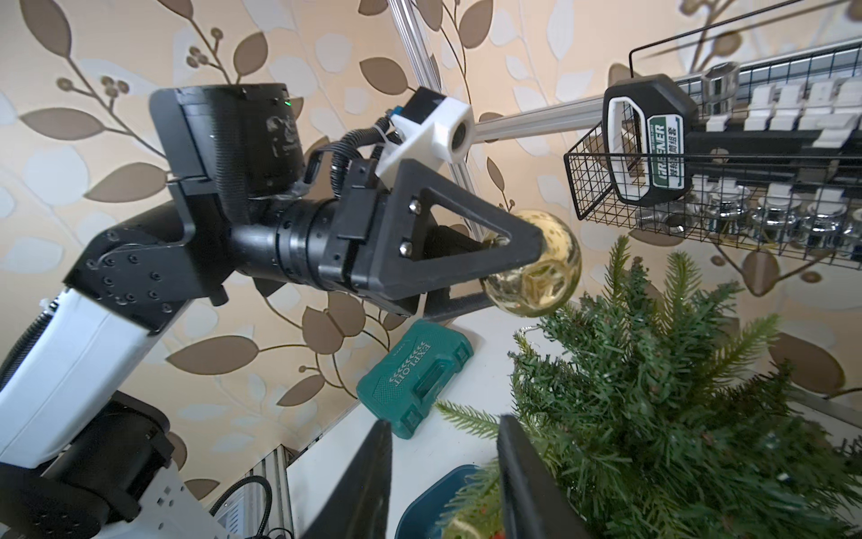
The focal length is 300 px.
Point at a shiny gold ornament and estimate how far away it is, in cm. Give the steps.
Location: (541, 271)
Opposite edges: (514, 314), (559, 219)
Apparent size = √((559 − 514)² + (314 − 219)²) = 105 px
Real size ≈ 5.4 cm
Depth = focal length × real size / apparent size = 300 × 5.4 / 105 = 15.4 cm
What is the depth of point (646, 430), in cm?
17.5
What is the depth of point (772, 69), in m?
0.285
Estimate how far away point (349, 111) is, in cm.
67.4
